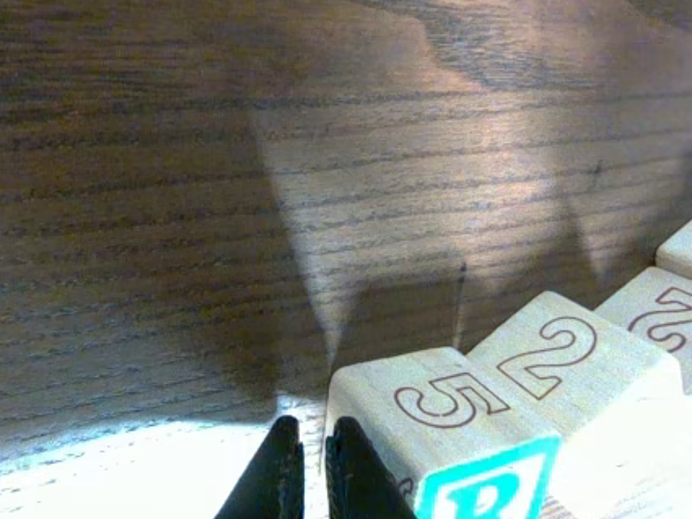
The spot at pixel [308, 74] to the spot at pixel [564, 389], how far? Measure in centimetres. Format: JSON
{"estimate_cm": 7.4}
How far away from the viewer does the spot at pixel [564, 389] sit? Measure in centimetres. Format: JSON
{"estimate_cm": 10.3}
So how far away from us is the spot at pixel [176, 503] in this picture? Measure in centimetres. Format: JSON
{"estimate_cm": 9.8}
